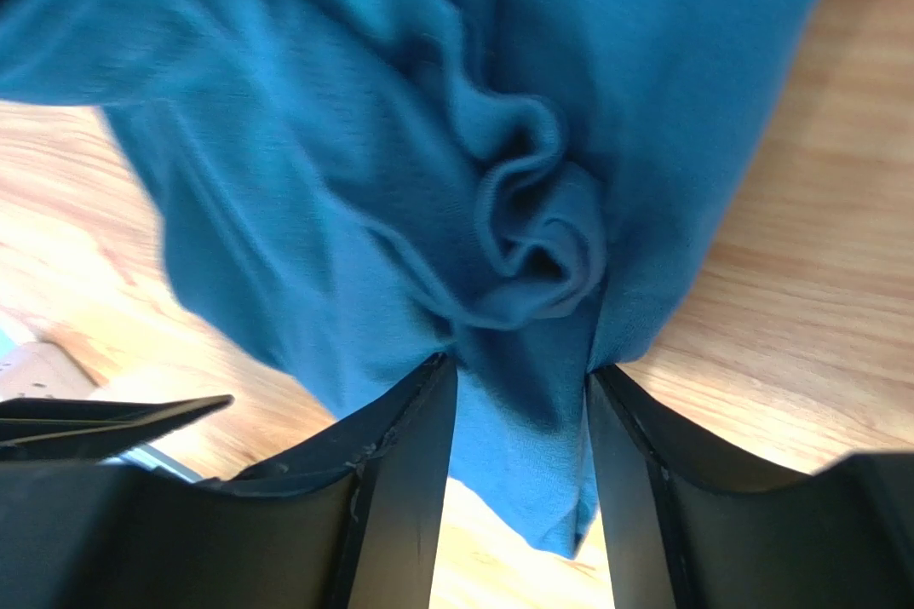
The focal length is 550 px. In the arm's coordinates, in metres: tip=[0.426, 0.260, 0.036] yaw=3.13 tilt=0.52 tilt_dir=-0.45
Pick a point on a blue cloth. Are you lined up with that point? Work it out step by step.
Blue cloth: pixel (441, 167)
Spot straight below the gripper: (516, 363)
Gap right in the image ≈ -0.017 m
Gap up in the image ≈ 0.054 m
Image right, in the arm's axes = (cos(yaw), sin(yaw)) = (cos(3.13), sin(3.13)) = (-1.000, 0.012)
Image up, in the arm's axes = (-sin(yaw), cos(yaw)) = (-0.012, -1.000)
Move = gap right × image right + gap up × image up = -0.017 × (-1.000, 0.012) + 0.054 × (-0.012, -1.000) = (0.016, -0.054) m
New position = tip + move = (0.426, 0.260) + (0.016, -0.054) = (0.442, 0.206) m
Distance to move = √(0.016² + (-0.054)²) = 0.056 m
Lined up (within 0.02 m)? 0.056 ≥ 0.02, so no
